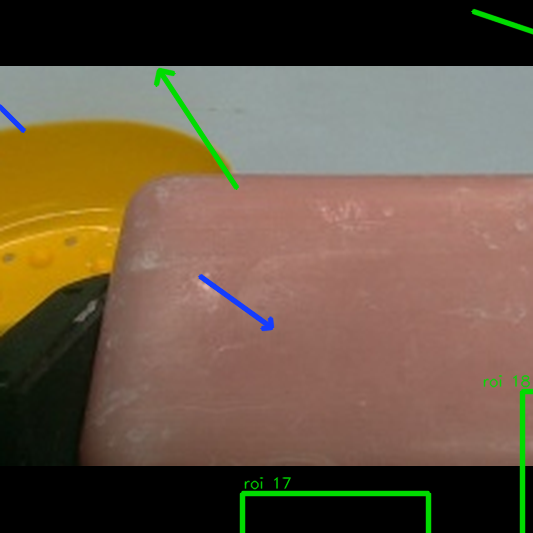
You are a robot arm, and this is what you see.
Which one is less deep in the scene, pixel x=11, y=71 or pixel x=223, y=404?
pixel x=223, y=404
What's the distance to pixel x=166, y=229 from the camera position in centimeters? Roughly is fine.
approximately 8cm
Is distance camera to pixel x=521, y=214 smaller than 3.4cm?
no
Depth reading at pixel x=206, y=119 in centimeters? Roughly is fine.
approximately 27cm
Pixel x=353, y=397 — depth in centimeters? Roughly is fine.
approximately 7cm
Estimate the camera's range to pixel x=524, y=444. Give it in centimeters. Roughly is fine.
approximately 6cm
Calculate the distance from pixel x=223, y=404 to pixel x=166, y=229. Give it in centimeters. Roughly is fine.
approximately 3cm
